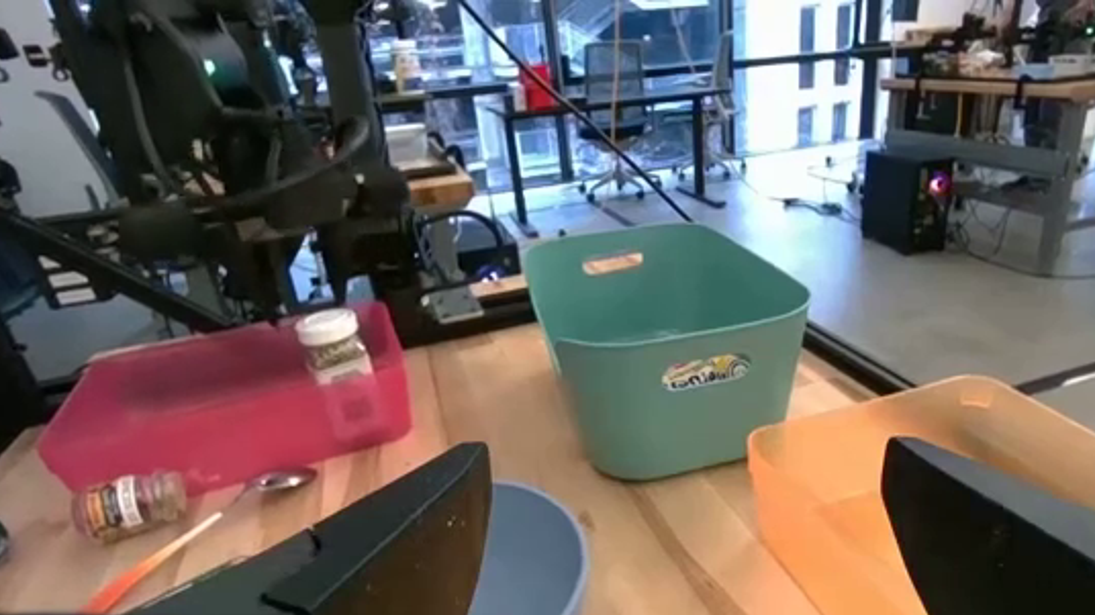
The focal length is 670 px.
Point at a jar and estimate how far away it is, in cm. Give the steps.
Position in the image: (133, 503)
Opposite edges: (121, 477), (138, 531)
Span in pixels = √((138 - 121)² + (531 - 477)²) = 57 px
Physical span ≈ 4.0 cm
Distance = focal length · physical span / span in pixels = 670 · 4.0 / 57 = 47.0 cm
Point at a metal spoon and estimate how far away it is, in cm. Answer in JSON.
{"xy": [282, 481], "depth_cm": 49.8}
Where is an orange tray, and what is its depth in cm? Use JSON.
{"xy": [818, 452], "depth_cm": 41.1}
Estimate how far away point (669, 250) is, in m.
0.676
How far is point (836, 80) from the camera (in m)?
4.959
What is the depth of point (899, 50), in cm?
360.3
